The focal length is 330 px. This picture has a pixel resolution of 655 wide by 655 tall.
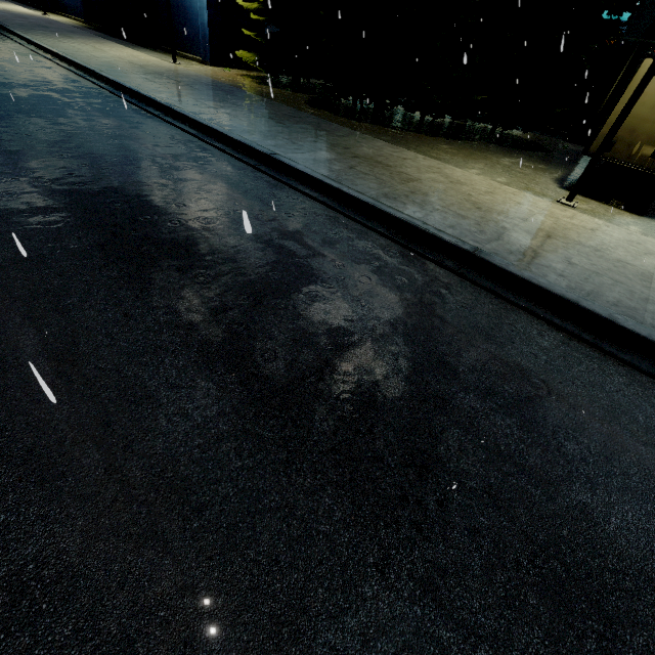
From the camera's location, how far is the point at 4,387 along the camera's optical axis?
270 cm

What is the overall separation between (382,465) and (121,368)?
2491mm

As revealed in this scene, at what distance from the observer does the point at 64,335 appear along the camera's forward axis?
3203 mm

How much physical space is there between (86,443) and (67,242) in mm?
3229

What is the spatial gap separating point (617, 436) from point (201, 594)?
13.2 feet

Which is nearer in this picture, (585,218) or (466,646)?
(466,646)

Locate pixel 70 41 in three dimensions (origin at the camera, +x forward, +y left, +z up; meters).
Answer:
(17.95, 14.11, 15.68)

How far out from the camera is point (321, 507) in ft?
7.87

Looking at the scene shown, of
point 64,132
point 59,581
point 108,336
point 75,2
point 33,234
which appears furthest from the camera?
point 75,2

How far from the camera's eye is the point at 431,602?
2080 millimetres

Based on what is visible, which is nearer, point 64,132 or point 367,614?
point 367,614

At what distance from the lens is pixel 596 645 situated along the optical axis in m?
2.05

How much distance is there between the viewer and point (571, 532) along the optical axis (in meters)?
2.55

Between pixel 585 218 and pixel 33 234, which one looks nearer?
pixel 33 234

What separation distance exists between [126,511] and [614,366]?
216 inches

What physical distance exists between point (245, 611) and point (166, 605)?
1.47ft

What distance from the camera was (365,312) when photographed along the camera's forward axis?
167 inches

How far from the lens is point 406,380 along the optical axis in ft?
11.4

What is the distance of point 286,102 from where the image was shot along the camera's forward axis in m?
15.1

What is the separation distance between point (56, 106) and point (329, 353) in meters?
11.3

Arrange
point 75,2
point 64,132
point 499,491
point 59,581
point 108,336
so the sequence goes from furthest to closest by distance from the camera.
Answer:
point 75,2
point 64,132
point 108,336
point 499,491
point 59,581

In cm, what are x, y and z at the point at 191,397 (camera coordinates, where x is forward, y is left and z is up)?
(291, 120, -62)

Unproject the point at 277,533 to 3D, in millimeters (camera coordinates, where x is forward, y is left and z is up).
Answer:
(2229, 338, -1403)
